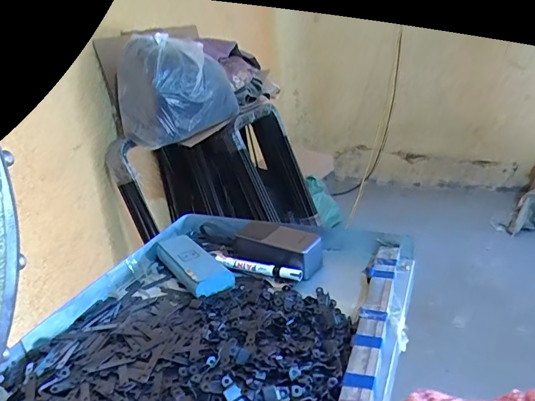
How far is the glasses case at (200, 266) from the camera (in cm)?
65.9
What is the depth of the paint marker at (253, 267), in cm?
63.0
